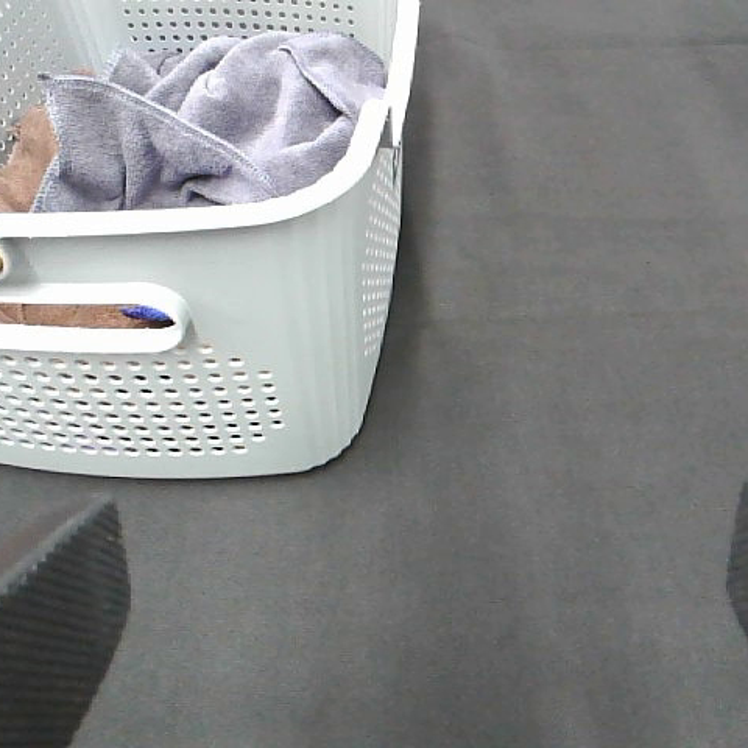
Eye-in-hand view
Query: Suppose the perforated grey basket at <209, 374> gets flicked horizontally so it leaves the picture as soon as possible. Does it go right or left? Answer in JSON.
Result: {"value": "left"}
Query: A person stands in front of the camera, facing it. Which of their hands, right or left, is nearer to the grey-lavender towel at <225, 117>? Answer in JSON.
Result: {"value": "right"}
